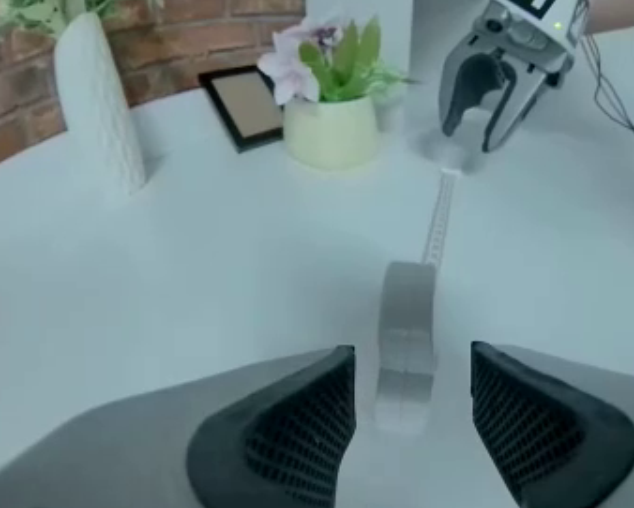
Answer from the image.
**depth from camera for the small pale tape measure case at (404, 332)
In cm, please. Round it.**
16 centimeters from the camera.

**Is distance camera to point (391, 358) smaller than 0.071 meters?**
no

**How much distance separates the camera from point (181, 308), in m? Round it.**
It's about 0.20 meters away.

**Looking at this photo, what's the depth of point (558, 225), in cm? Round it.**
Its depth is about 21 centimeters.

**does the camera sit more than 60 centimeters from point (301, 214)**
no

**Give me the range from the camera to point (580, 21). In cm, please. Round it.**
About 12 centimeters from the camera.

